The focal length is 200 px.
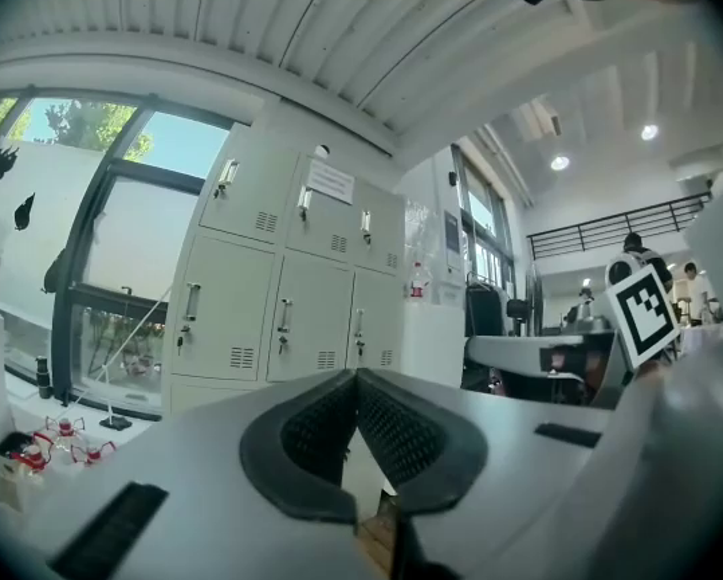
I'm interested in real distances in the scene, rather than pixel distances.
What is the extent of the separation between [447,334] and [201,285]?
1148mm

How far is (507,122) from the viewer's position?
113.41 inches

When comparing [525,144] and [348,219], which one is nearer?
[348,219]

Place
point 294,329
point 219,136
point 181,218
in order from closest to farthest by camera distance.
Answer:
point 294,329 < point 181,218 < point 219,136

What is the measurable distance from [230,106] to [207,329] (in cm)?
165.9

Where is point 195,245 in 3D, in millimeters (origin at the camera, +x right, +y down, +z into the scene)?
(-501, -128, 494)

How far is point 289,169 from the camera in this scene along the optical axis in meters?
0.681

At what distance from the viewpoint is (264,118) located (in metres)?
1.007

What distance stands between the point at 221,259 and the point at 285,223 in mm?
249

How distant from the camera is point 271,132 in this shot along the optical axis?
3.469 ft

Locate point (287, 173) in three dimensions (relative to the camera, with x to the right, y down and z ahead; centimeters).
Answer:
(-28.3, -44.4, 67.6)

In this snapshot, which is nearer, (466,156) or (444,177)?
(444,177)

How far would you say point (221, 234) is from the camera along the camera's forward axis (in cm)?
54.3

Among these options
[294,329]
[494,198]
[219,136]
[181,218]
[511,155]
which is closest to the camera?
[294,329]

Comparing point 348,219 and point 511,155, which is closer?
point 348,219

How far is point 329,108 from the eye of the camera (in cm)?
121.4

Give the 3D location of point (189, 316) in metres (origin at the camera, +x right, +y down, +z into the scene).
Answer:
(-0.494, 0.084, 0.478)

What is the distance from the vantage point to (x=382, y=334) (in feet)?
2.898

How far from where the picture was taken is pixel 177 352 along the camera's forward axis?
0.449 metres

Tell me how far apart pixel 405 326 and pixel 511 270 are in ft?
17.457

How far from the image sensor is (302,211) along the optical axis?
0.707m

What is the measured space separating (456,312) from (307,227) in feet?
3.190

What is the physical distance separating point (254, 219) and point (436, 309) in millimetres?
940
